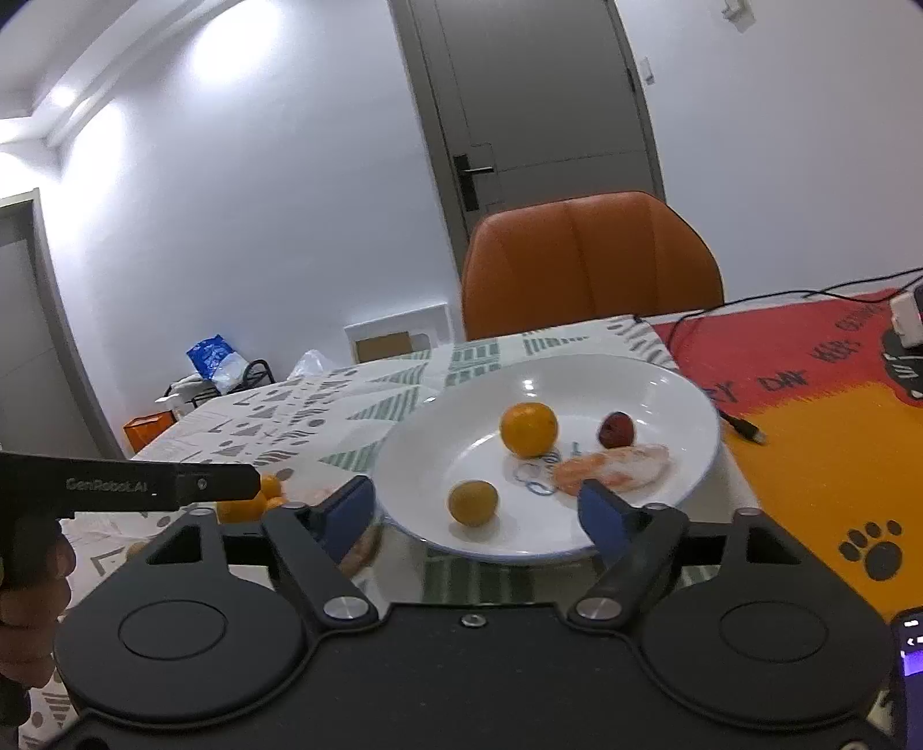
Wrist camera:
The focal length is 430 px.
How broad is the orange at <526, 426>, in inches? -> 1.5in
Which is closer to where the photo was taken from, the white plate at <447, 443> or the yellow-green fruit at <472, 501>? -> the yellow-green fruit
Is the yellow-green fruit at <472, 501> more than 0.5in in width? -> yes
